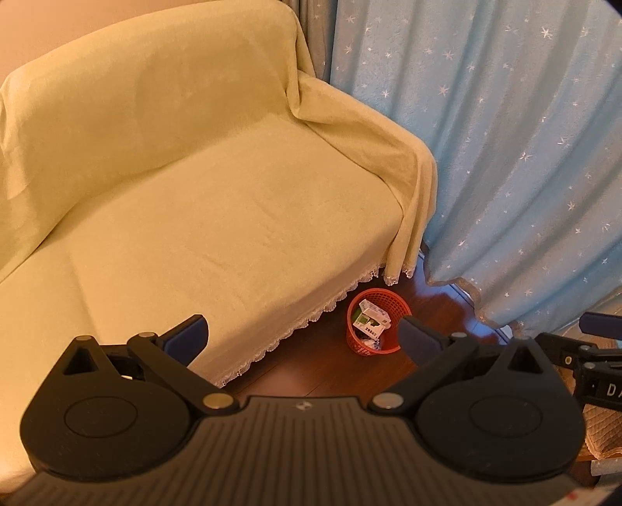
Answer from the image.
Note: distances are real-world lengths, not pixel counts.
Euclidean distance the point at x=434, y=46 to the point at x=520, y=67: 255 mm
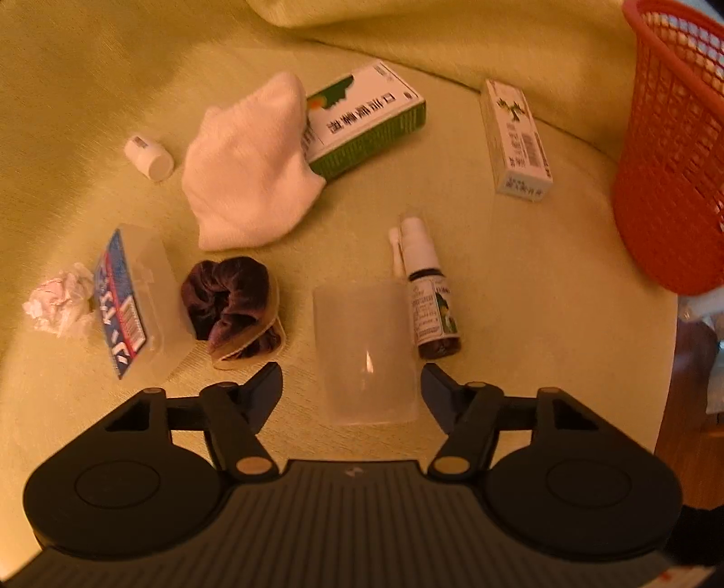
Euclidean distance the point at x=419, y=291 to the point at x=500, y=552: 144 mm
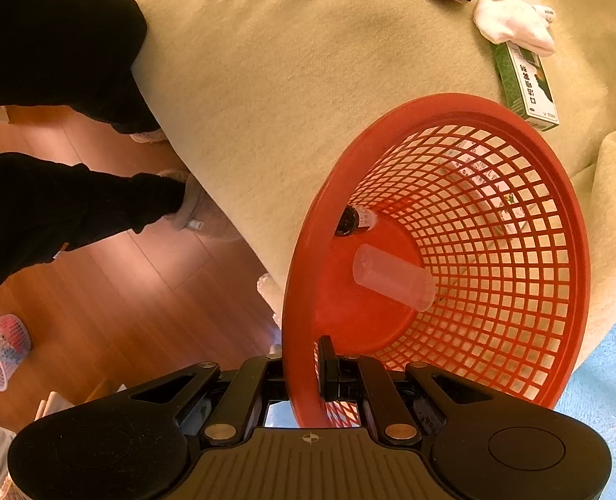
Euclidean distance the point at x=299, y=293 to the point at x=111, y=333: 1186 mm
